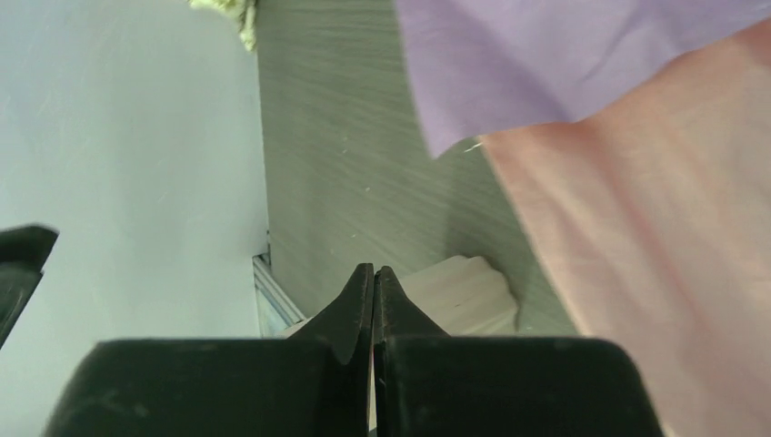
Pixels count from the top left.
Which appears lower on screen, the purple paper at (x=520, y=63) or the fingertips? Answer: the fingertips
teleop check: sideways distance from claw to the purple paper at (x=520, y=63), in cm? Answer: right by 7.5 cm
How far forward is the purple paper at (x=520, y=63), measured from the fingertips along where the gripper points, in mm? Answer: 109 mm
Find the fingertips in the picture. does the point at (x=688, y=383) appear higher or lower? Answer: lower
